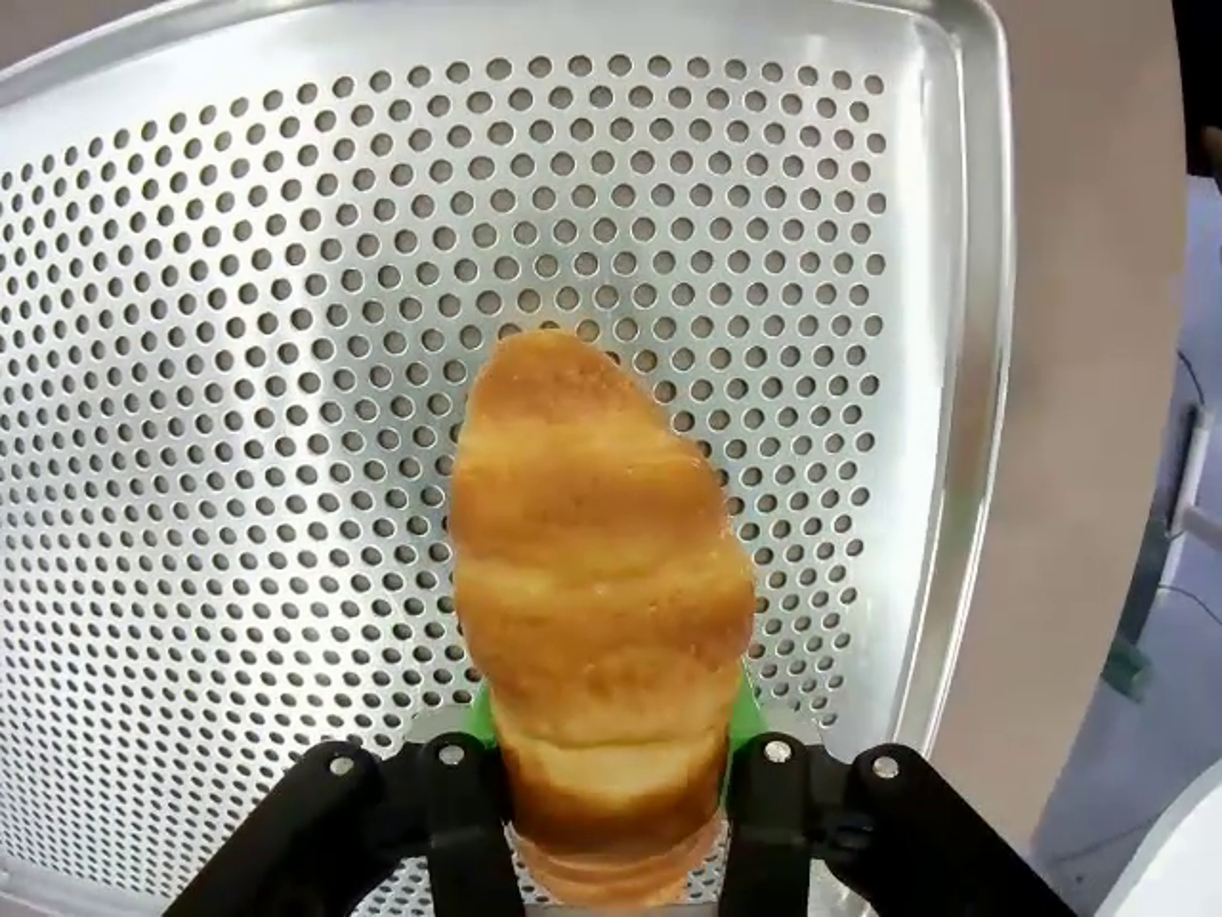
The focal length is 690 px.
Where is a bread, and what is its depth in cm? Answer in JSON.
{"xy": [604, 591], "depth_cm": 9.9}
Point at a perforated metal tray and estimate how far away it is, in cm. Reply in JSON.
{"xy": [281, 214], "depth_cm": 12.8}
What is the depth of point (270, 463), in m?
0.145
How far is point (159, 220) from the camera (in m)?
0.124
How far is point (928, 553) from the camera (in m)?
0.168
